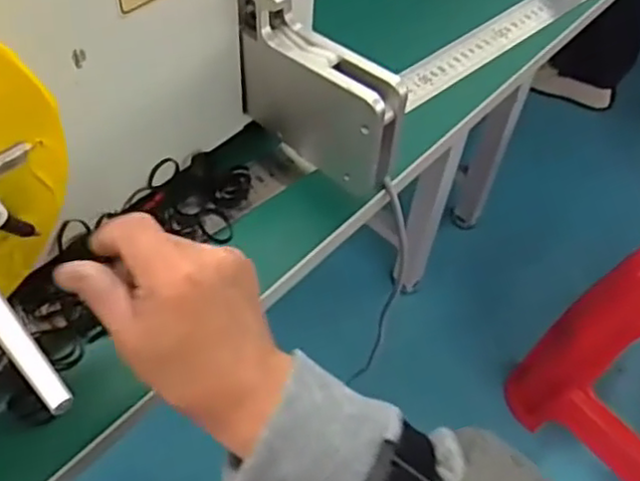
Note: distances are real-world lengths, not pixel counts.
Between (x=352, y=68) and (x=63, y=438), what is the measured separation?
27.9 centimetres

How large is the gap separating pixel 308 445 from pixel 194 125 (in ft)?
0.83

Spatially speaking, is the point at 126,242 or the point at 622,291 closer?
the point at 126,242

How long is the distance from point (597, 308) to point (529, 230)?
14.58 inches

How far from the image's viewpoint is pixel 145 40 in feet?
1.27

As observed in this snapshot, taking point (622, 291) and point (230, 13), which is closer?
point (230, 13)

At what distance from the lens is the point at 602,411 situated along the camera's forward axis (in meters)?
1.08

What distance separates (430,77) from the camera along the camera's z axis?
0.59m

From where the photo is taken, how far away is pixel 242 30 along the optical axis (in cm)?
45.3

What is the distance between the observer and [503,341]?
1466 mm

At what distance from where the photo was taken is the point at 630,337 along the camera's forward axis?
1.01 meters

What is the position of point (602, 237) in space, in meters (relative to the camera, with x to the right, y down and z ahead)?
(0.527, -0.010, 1.334)

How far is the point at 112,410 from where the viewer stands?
408 mm

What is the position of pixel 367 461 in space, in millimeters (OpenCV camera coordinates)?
(20, 96, 319)

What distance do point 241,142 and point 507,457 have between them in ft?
0.96

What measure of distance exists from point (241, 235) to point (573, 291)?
102.8 centimetres

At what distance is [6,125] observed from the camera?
0.29m

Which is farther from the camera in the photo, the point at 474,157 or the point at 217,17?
the point at 474,157

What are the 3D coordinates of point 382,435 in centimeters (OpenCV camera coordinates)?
(2.8, 8.8, 32.9)

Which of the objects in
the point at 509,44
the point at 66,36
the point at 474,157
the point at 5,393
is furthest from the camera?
the point at 474,157

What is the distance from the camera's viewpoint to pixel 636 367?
122.9cm

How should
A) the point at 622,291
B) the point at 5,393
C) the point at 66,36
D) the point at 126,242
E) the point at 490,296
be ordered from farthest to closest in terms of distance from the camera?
the point at 490,296
the point at 622,291
the point at 5,393
the point at 66,36
the point at 126,242

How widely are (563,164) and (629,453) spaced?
561 mm
